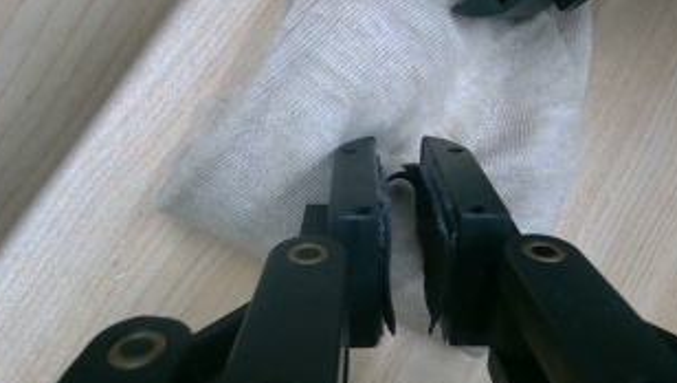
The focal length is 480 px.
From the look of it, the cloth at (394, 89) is 9.1 centimeters from the camera.
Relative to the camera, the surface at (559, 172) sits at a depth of 9.5 centimeters.
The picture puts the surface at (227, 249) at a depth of 11.4 centimeters.
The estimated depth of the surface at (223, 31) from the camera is 11.6 centimeters.
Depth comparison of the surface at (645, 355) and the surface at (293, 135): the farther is the surface at (293, 135).
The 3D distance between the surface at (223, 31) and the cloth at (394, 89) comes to 5.0 centimeters.
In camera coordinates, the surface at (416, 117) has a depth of 9.7 centimeters.
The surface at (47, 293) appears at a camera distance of 10.7 centimeters.
